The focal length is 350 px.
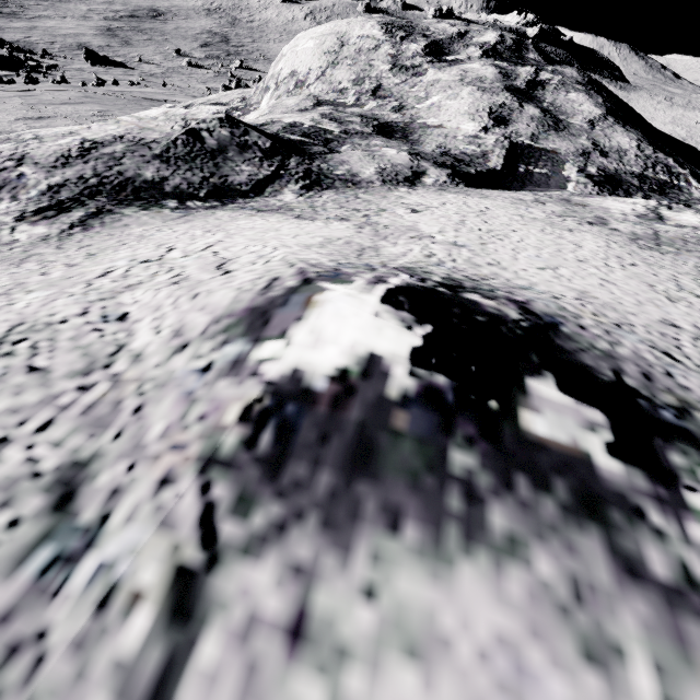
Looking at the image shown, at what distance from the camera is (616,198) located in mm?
2102

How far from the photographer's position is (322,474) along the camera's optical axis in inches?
16.8

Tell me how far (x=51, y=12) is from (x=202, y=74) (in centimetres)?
4451

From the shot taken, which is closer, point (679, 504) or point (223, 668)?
point (223, 668)

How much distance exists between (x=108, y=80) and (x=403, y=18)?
34116 millimetres

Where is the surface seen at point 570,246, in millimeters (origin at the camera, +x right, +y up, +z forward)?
(864, 405, 1372)

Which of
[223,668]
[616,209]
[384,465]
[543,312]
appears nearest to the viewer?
[223,668]

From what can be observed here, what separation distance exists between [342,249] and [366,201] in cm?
83

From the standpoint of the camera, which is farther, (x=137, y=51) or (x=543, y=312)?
(x=137, y=51)

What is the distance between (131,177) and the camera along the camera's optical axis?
6.01ft

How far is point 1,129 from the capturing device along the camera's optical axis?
4.77 m

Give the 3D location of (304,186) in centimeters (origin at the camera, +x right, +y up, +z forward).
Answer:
(-27, 96, 206)

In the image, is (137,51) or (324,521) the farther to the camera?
(137,51)

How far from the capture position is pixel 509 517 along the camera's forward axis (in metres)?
0.40

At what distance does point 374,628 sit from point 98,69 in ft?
166

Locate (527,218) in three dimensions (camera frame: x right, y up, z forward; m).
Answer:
(0.85, 0.63, 1.68)

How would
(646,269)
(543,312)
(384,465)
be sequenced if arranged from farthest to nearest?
(646,269), (543,312), (384,465)

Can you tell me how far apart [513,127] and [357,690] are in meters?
3.86

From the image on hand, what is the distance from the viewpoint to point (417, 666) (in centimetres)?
31

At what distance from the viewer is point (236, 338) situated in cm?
62

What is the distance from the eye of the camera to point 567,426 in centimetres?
51

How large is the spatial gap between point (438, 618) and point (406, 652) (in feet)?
0.13

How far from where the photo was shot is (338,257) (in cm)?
102
